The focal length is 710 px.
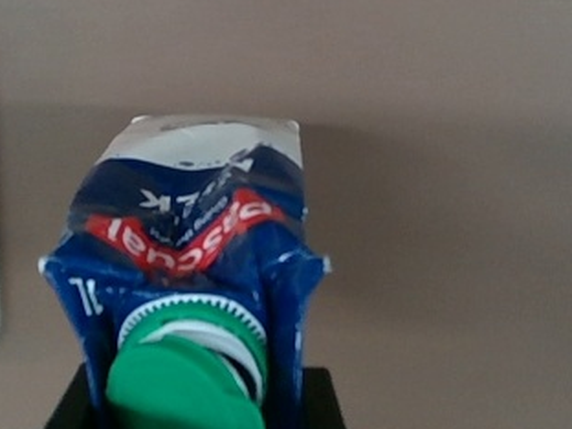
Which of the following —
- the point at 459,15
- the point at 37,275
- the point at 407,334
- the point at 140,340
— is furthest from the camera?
the point at 407,334

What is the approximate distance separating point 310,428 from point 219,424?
1.7cm

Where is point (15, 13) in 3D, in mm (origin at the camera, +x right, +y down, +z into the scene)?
(-147, -109, 370)

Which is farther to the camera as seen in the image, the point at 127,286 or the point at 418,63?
the point at 418,63

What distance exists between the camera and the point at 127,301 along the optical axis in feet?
0.447

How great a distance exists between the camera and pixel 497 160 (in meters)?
0.422

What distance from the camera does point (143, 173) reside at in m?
0.171

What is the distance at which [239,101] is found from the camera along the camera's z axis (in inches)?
15.59

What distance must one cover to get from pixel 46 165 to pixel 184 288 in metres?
0.290

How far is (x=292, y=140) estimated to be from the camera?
258mm

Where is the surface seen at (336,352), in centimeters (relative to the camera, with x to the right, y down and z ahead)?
(3.1, 8.5, 45.2)

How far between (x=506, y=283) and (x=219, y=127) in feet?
0.960

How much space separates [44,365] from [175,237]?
1.065 ft

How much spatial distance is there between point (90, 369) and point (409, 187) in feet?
1.007

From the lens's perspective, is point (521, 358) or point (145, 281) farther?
point (521, 358)

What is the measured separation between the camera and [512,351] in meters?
0.463

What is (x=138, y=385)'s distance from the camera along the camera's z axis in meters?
0.132

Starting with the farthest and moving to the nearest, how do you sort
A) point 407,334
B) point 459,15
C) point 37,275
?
1. point 407,334
2. point 37,275
3. point 459,15

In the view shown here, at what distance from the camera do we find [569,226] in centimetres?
44.0

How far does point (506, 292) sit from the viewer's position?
0.450 meters

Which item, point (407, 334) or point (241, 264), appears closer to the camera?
point (241, 264)

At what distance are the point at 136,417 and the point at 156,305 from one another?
0.021m

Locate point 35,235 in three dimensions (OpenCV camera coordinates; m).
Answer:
(-0.146, 0.012, 0.410)
